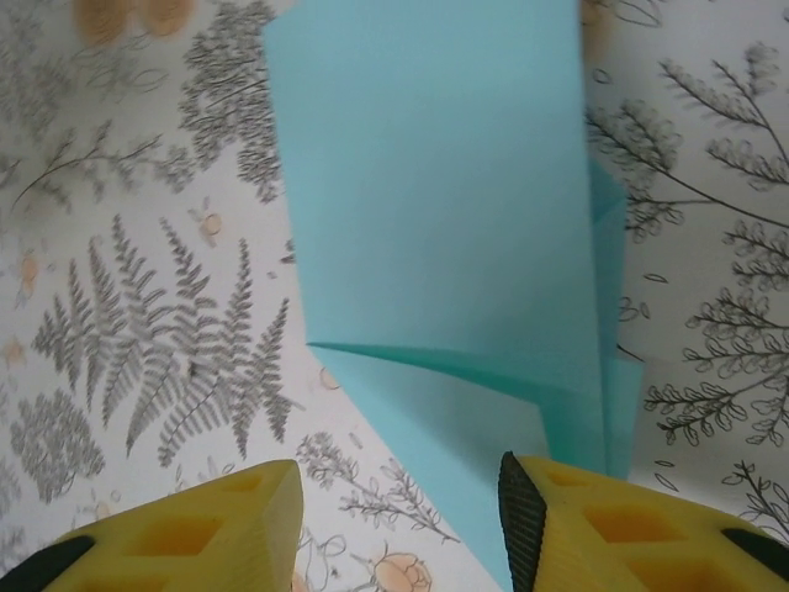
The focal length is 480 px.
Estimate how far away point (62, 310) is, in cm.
22.2
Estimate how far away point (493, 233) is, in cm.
12.1
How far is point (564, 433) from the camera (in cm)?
11.4
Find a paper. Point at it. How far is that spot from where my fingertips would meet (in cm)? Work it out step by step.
Where the fingertips would meet: at (404, 479), depth ≈ 9.3 cm
Paper: at (432, 123), depth ≈ 12.6 cm
Forward = object depth - fingertip depth = 12.6 - 9.3 = 3.3 cm
Right of the fingertips ≈ 0.8 cm
Down from the fingertips ≈ -8.1 cm
Distance = √(forward² + right² + down²) = √(3.3² + 0.8² + (-8.1)²) = 8.8 cm
